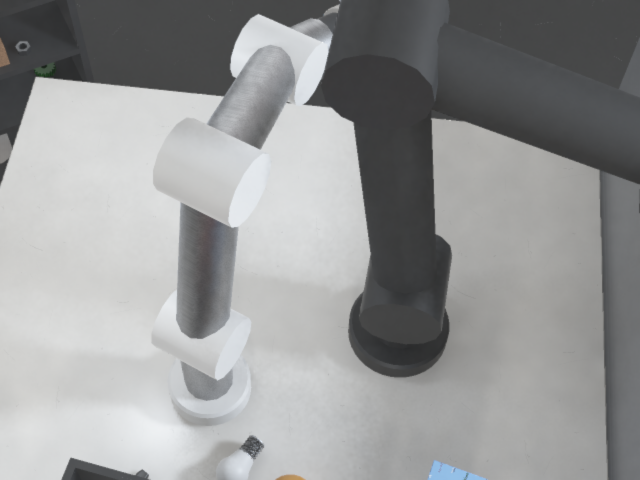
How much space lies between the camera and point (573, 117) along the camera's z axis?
3.363 ft

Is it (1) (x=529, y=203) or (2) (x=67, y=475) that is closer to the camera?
(2) (x=67, y=475)

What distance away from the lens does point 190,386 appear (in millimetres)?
1395

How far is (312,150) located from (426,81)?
72.0 centimetres

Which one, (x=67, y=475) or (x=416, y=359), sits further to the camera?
(x=416, y=359)

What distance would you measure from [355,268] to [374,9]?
0.641m

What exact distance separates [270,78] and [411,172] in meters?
0.218

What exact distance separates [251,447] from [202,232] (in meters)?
0.377

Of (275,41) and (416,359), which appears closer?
(275,41)

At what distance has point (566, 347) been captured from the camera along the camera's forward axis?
1505mm

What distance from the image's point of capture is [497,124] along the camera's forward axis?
3.379 ft

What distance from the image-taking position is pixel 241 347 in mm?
1333

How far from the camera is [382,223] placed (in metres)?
1.206

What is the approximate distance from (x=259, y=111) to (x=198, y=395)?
0.426m

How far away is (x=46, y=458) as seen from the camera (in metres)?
1.404

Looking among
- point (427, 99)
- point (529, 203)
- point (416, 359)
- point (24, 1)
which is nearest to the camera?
point (427, 99)

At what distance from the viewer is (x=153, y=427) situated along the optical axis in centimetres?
142.9

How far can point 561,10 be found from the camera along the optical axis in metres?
2.665

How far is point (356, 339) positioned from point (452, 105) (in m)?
0.528

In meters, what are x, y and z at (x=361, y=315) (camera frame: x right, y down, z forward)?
(0.053, 0.096, 1.361)

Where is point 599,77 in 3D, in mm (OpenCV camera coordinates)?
(665, -387, 2555)

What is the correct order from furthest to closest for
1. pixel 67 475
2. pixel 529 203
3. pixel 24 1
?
pixel 24 1 → pixel 529 203 → pixel 67 475

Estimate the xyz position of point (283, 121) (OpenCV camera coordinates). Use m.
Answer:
(-0.058, -0.188, 1.701)
